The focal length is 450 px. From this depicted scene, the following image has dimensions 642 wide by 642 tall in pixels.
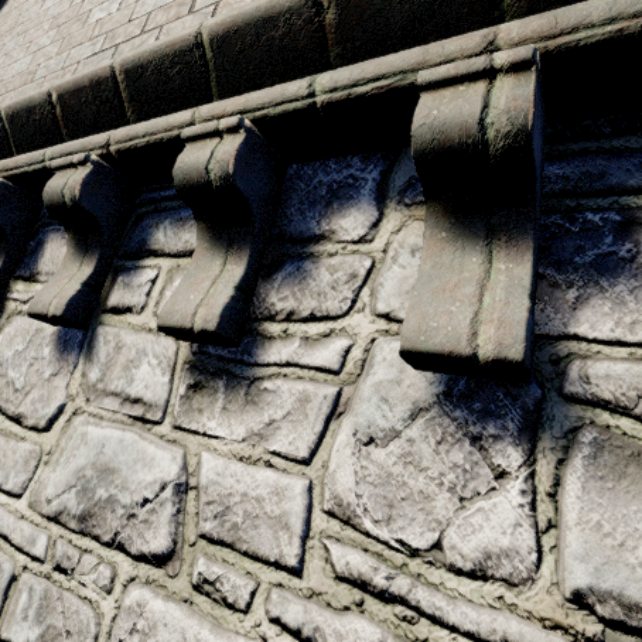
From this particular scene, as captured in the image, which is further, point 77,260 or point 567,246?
point 77,260

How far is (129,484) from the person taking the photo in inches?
70.3

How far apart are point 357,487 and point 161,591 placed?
0.79 metres

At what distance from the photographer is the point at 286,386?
1.60m

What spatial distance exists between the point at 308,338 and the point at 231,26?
1340 millimetres

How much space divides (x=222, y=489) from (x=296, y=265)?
85 cm

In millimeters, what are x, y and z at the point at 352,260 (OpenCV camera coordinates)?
(111, -224, 1636)

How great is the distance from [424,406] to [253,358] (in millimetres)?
658

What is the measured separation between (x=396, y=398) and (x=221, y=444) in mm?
666

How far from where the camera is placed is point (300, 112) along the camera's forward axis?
1.62 m

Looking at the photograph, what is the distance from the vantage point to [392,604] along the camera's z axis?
1249 millimetres

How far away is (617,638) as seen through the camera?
3.42 feet

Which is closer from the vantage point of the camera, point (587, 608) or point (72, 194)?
point (587, 608)

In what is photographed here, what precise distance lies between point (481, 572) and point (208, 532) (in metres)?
0.86

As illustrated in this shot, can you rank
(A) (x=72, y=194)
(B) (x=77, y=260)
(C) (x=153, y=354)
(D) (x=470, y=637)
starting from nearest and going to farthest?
(D) (x=470, y=637) < (C) (x=153, y=354) < (A) (x=72, y=194) < (B) (x=77, y=260)

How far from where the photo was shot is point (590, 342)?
4.01 feet

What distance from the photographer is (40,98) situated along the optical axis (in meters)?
2.50

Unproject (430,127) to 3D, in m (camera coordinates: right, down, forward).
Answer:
(0.31, -0.55, 1.25)

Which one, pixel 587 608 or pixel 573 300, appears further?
pixel 573 300

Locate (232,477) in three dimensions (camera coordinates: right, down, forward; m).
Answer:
(-0.31, 0.53, 1.58)

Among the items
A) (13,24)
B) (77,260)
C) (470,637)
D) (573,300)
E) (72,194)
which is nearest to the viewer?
(470,637)

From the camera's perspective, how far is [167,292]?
2.05 metres

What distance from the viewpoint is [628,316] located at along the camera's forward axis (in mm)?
1201
